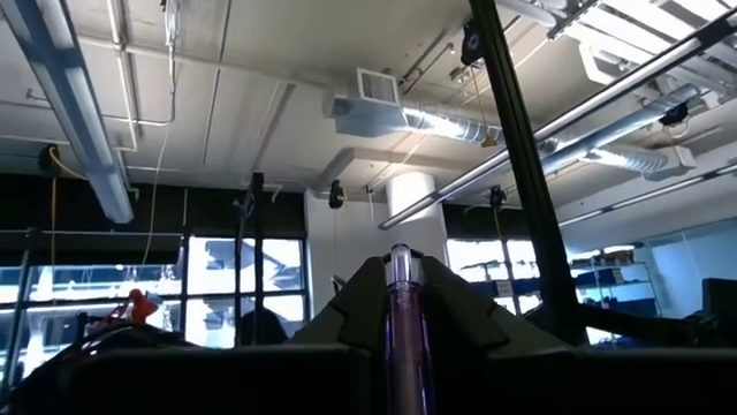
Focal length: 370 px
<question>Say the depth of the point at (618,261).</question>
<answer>approx. 512.0 centimetres</answer>
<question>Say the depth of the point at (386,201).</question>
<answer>approx. 523.7 centimetres</answer>
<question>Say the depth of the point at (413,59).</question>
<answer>approx. 299.6 centimetres</answer>
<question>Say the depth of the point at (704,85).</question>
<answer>approx. 271.5 centimetres</answer>
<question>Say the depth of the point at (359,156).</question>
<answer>approx. 426.6 centimetres</answer>
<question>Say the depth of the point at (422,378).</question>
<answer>approx. 8.2 centimetres</answer>
